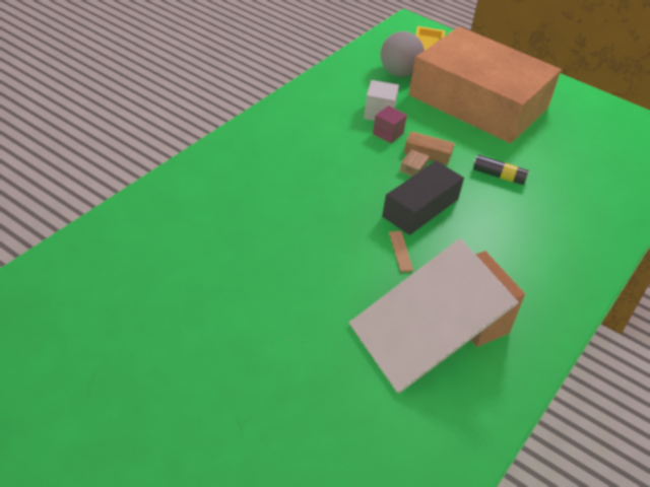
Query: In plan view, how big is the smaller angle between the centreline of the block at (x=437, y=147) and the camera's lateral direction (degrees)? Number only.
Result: 19
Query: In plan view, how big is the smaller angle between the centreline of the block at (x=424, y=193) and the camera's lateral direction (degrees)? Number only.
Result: 46
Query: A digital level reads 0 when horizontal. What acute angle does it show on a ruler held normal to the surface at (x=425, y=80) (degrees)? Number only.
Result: 0
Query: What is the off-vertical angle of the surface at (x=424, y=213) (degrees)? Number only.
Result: 1
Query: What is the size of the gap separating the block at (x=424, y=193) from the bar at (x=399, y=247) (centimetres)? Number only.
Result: 0.4
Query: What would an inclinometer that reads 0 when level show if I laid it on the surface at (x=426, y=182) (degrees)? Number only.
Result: 0
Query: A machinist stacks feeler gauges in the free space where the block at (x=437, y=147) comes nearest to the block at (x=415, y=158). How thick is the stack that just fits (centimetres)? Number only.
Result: 0.7
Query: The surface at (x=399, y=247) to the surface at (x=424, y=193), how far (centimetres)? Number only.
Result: 7.4
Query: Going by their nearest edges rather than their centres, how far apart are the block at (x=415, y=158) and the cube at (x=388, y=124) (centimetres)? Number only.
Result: 3.8
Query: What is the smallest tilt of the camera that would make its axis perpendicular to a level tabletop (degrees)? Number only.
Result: 46
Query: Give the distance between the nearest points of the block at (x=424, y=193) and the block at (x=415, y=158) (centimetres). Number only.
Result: 1.8
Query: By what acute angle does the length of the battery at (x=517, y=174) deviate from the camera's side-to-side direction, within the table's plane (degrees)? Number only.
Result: 23
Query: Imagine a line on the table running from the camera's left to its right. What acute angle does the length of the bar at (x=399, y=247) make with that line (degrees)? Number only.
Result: 82
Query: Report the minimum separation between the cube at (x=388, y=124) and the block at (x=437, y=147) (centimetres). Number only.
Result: 1.6
